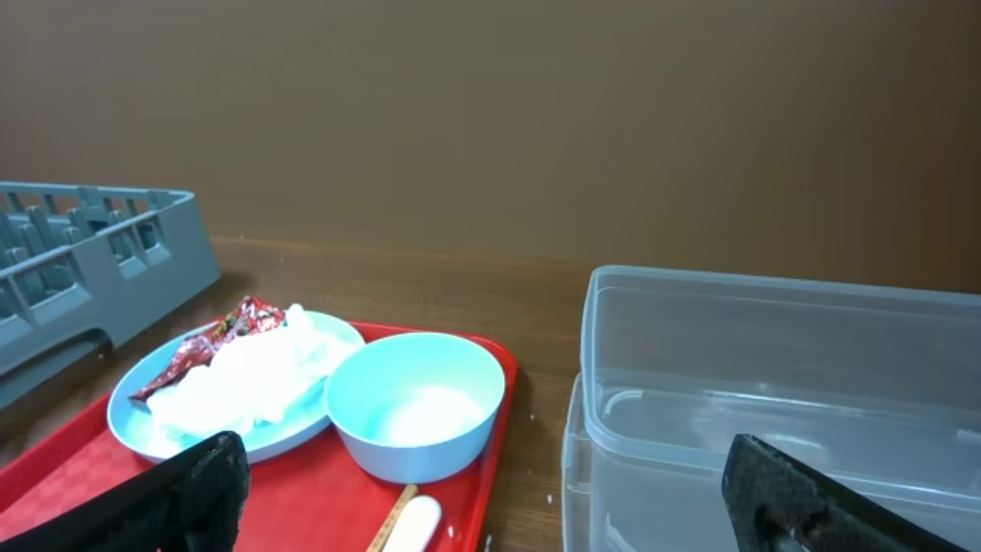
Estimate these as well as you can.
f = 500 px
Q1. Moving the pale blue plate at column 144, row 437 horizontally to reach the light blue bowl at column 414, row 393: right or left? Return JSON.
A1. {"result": "right"}

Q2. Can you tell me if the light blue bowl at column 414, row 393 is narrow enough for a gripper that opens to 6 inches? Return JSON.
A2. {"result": true}

